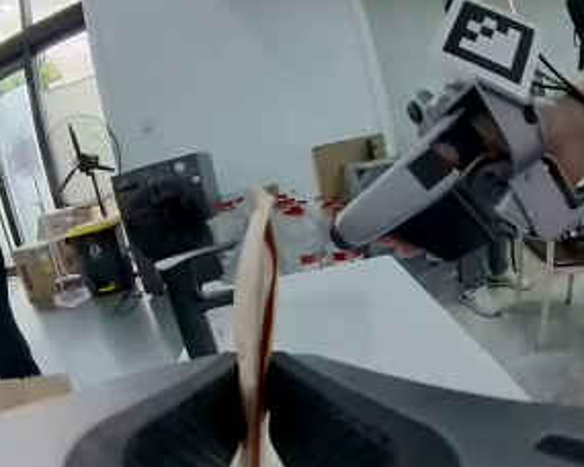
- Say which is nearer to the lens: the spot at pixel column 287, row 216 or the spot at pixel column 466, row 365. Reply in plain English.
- Going with the spot at pixel column 466, row 365.
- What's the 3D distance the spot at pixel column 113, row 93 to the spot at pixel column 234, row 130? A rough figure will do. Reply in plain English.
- ~1.1m
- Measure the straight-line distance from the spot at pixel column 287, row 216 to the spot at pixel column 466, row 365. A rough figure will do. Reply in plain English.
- 1.4m
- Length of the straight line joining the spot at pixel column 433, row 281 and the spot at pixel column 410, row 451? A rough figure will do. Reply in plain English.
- My estimate is 2.2m.
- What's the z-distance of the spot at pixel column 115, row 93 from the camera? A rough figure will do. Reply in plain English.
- 2.1m or so.
